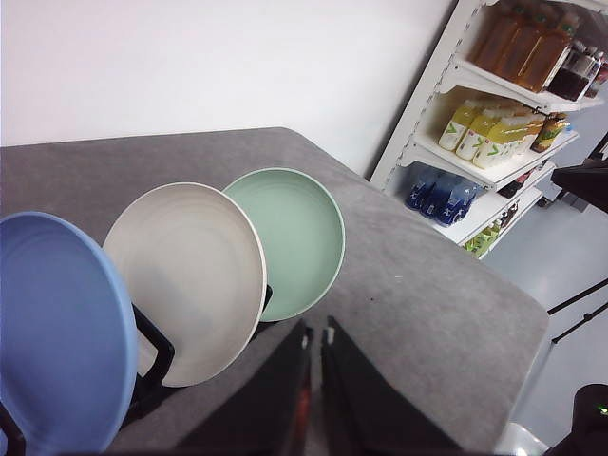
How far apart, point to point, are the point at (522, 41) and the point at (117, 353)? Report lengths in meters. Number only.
1.576
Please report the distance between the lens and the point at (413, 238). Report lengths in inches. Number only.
36.2
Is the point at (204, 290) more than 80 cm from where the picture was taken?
No.
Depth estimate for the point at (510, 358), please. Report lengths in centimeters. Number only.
70.4
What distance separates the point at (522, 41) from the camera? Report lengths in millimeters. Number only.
1445
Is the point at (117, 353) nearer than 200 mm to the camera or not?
No.
